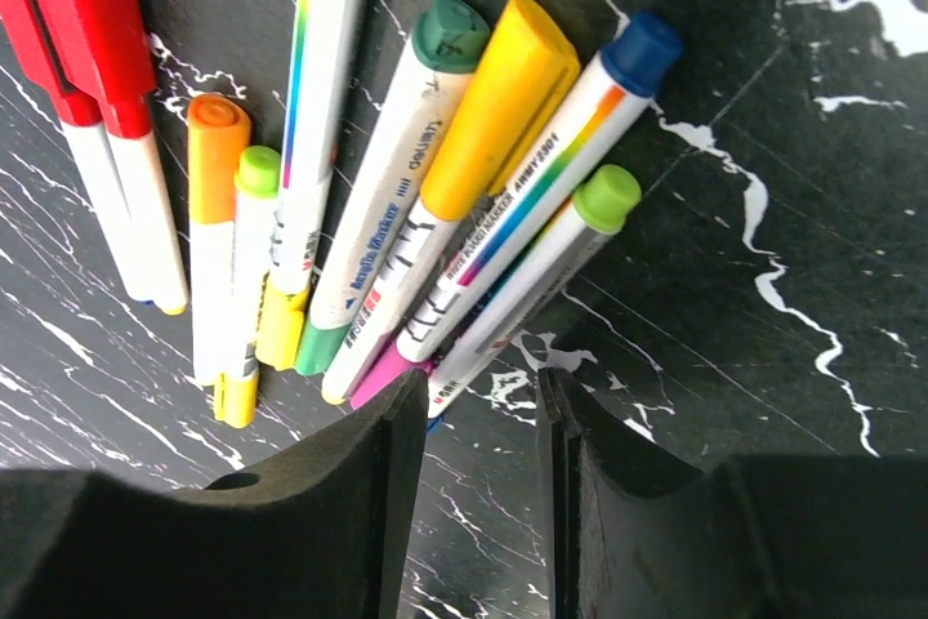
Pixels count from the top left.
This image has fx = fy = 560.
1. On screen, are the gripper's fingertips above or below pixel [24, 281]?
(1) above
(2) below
2
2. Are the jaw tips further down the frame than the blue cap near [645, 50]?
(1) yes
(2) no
1
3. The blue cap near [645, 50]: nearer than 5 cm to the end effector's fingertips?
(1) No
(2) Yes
1
